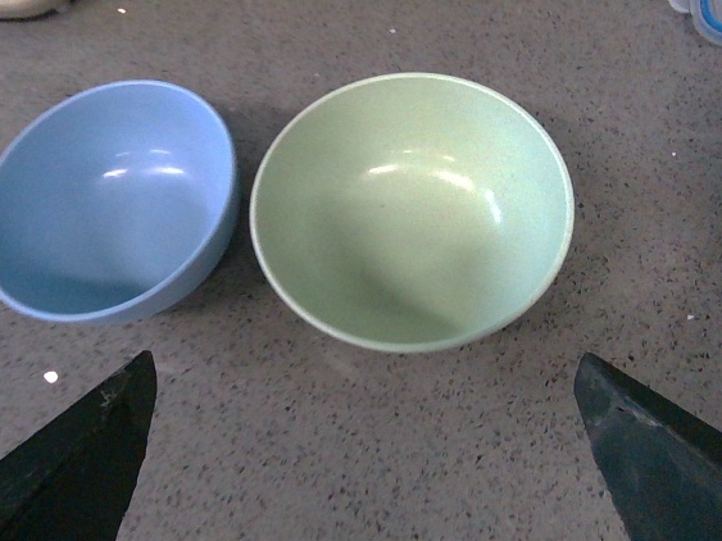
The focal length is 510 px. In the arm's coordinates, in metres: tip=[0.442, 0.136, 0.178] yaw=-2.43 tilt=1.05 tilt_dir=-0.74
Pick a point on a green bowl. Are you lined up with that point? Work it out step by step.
Green bowl: pixel (412, 216)
Where the gripper would land if it went straight down: (392, 461)
Offset right in the picture ≈ 0.019 m
Offset up in the picture ≈ 0.120 m
Picture right, in the arm's axes = (cos(yaw), sin(yaw)) = (cos(-2.43), sin(-2.43)) = (-0.757, -0.653)
Picture up, in the arm's axes = (-sin(yaw), cos(yaw)) = (0.653, -0.757)
Move = offset right × picture right + offset up × picture up = 0.019 × (-0.757, -0.653) + 0.120 × (0.653, -0.757) = (0.064, -0.103) m
Goal = tip + move = (0.442, 0.136) + (0.064, -0.103) = (0.506, 0.033) m
Distance to move = √(0.064² + (-0.103)²) = 0.121 m
Lined up (within 0.02 m)? 0.121 ≥ 0.02, so no
